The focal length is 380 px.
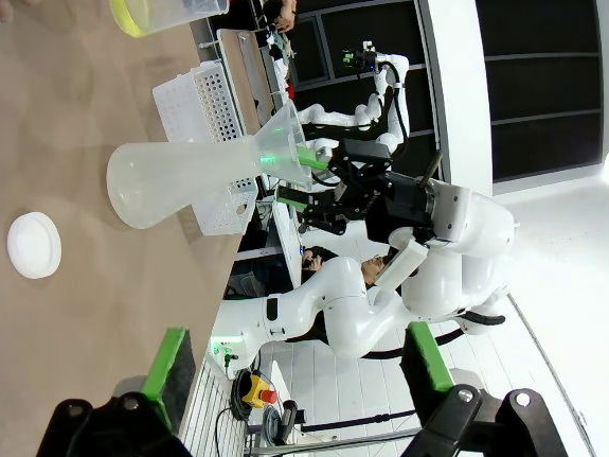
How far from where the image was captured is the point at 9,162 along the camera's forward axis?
0.24 metres

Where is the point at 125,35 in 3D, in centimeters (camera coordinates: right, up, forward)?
(-25.6, 27.7, 46.0)

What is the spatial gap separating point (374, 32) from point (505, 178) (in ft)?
8.54

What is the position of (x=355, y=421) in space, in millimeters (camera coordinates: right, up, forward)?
(217, -815, 1475)

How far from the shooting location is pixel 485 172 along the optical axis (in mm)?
4542

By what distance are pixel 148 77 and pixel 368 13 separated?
410.2cm

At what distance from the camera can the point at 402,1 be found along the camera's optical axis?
3.75m

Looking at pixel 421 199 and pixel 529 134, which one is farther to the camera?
pixel 529 134

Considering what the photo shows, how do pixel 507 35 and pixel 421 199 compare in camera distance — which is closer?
pixel 421 199

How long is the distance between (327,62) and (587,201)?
12.580 feet

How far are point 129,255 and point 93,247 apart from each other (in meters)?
0.07

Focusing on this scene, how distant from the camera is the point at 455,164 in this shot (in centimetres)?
450.9

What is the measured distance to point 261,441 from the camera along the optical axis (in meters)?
0.99

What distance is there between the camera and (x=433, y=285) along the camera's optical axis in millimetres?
522

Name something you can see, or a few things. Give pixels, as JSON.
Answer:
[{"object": "solution", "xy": [132, 3]}]

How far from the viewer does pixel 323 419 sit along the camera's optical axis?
110.35 inches

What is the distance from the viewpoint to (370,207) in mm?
465

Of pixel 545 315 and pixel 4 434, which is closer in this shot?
pixel 4 434
